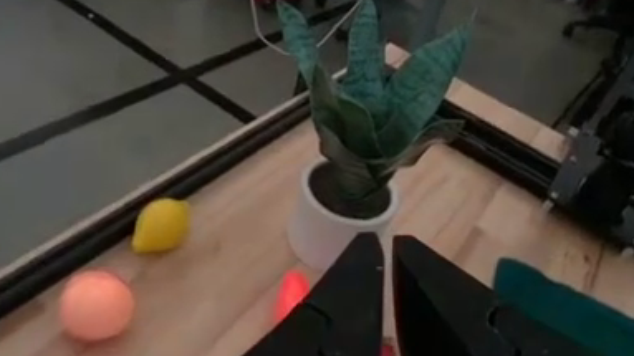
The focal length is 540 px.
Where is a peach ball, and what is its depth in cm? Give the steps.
Position in the image: (98, 303)
Opposite edges: (91, 270), (100, 342)
Span in the image = sqrt((100 - 91)**2 + (342 - 270)**2) = 73 px
Real span ~ 5.4 cm
Distance from the camera = focal length * real span / span in the image = 540 * 5.4 / 73 = 39.9 cm
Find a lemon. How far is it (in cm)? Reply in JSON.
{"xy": [161, 224], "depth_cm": 47.2}
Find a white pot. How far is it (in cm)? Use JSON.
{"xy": [338, 226], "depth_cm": 47.6}
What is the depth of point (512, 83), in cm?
297.9
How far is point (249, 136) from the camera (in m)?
0.629
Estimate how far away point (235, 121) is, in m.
2.058
